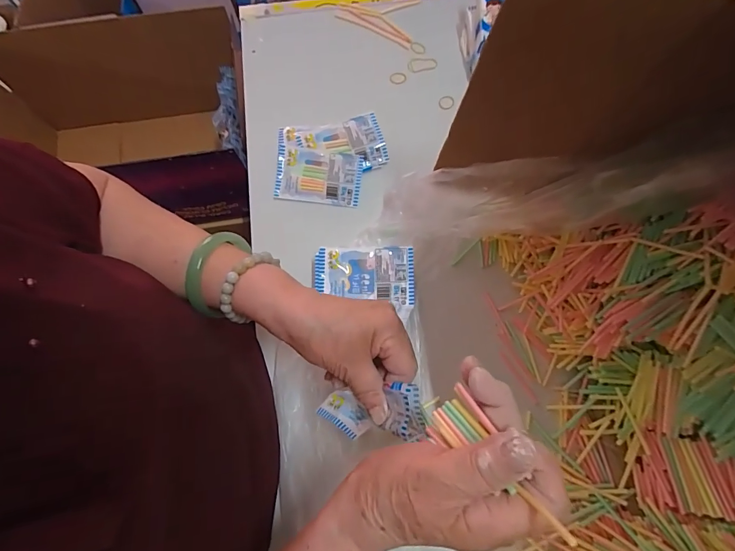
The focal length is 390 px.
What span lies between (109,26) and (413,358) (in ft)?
2.426

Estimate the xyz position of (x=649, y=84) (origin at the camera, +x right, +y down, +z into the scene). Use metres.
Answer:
(0.206, -0.140, 0.284)

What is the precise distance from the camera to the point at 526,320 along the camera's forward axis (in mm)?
425

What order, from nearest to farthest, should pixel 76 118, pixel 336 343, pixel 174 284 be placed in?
pixel 336 343 → pixel 174 284 → pixel 76 118

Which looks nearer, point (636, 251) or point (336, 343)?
point (336, 343)

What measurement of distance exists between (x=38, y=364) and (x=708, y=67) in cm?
44.0

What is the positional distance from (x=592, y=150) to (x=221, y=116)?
0.603 metres

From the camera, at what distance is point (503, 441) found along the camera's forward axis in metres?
0.206

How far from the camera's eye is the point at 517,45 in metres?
0.279

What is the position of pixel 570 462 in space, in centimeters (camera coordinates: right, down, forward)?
(20.1, 18.5, 38.3)

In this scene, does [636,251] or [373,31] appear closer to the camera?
[636,251]

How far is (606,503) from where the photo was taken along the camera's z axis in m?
0.355

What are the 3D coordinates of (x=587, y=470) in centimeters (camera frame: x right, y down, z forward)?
(21.4, 19.0, 37.7)

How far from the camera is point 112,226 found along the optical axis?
1.059 feet

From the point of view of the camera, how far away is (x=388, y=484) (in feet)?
0.715

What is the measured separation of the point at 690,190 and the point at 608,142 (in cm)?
7.4

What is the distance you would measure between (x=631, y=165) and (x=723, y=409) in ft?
0.708

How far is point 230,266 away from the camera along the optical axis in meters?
0.314

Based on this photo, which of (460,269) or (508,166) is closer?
(508,166)

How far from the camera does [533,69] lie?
29.4cm

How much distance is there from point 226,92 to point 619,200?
66.4 cm

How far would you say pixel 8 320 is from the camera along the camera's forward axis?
0.189 metres

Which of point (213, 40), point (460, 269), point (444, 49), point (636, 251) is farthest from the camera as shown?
point (213, 40)
